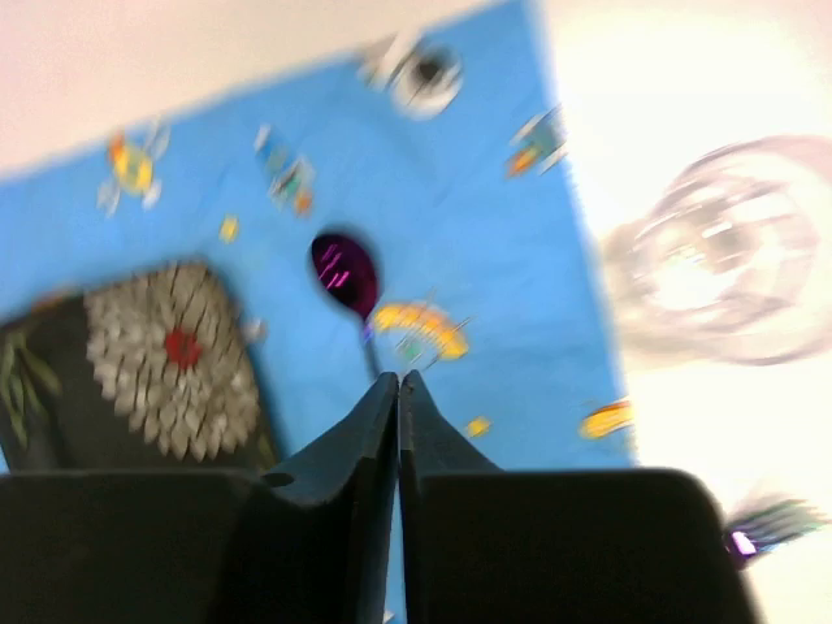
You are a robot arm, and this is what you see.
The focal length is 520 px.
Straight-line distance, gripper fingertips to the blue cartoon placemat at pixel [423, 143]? 191 mm
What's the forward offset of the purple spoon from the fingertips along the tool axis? 139 mm
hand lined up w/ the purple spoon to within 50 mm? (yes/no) No
